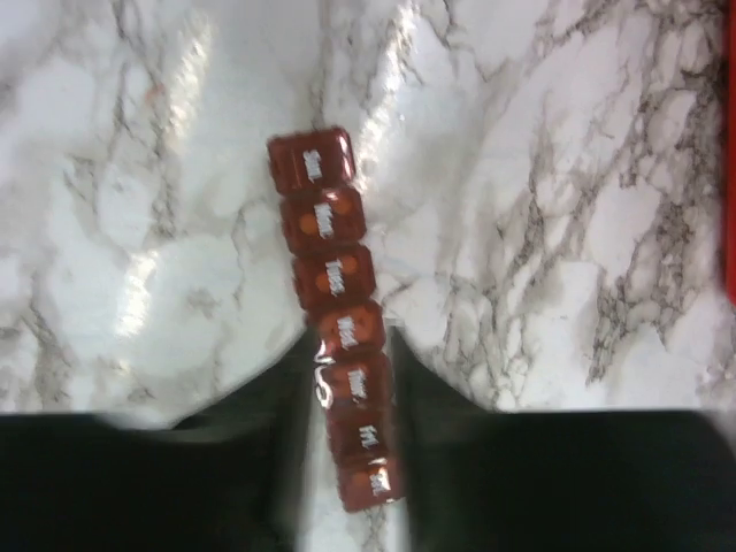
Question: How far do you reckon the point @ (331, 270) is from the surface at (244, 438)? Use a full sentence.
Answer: The estimated distance from the surface at (244, 438) to the point @ (331, 270) is 16.1 centimetres.

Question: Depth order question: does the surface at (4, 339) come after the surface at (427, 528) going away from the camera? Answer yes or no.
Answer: Yes.

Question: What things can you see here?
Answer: I can see a reddish-brown weekly pill organizer, a marble-patterned surface, dark gripper fingers and part of something red at the right edge.

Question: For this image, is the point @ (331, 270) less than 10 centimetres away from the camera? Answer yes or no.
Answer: No.

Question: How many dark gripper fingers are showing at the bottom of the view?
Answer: There are two dark gripper fingers, one on each side.

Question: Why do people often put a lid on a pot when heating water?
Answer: A lid traps heat and steam, so the water boils faster and uses less energy.

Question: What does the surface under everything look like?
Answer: It is a shiny white surface with grey and brownish marble-like veins.

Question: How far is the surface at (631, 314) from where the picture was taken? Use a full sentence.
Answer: From where the picture was taken, the surface at (631, 314) is about 27.9 centimetres away.

